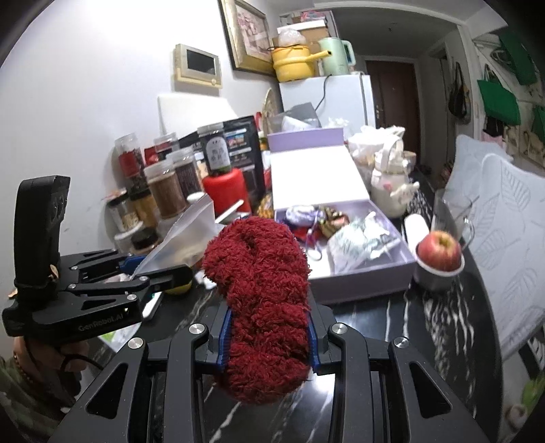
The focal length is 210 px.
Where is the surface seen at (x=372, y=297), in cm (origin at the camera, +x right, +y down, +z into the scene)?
(16.1, 10.1, 28.5)

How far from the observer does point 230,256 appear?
0.11m

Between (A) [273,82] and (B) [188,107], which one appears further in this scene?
(A) [273,82]

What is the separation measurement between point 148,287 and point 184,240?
0.165 ft

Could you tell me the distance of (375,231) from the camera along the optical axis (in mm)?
342

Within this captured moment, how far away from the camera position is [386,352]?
0.208 ft

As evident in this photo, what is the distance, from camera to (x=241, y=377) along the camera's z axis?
0.223ft

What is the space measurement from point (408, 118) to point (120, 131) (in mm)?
4001

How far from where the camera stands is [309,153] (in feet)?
1.81

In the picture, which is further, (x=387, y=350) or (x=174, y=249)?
(x=174, y=249)

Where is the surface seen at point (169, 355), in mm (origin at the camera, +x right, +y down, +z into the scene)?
(-35, 44, 59)

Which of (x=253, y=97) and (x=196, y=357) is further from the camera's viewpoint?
(x=253, y=97)

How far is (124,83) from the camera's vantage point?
1.109ft

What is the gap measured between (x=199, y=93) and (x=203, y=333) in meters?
0.77

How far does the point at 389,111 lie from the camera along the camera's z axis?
276.0 cm

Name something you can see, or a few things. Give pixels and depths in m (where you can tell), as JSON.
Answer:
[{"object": "fluffy dark red sock", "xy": [262, 290], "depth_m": 0.089}, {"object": "bag", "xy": [185, 239], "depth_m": 0.166}, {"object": "white jug", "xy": [391, 187], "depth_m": 0.401}, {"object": "open lilac box", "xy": [367, 276], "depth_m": 0.266}, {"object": "glass mug", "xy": [452, 211]}, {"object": "cup", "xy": [438, 279], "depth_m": 0.226}]

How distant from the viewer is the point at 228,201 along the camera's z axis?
0.45 metres

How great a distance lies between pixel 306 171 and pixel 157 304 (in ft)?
1.49
